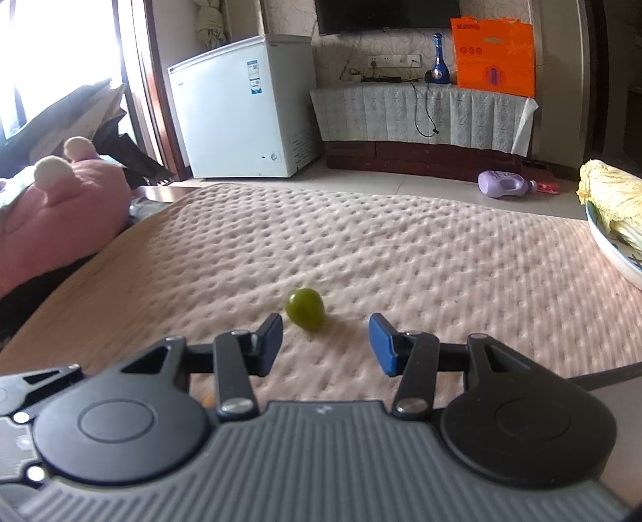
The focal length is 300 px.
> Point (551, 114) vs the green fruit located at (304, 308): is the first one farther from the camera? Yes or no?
Yes.
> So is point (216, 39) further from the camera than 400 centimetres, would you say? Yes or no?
No.
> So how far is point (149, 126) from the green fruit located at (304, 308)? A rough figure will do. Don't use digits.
Two hundred thirty-two centimetres.
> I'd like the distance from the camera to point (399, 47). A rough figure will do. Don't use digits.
One hundred fifty-four centimetres.
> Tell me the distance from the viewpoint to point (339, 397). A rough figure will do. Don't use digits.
Sixteen centimetres.
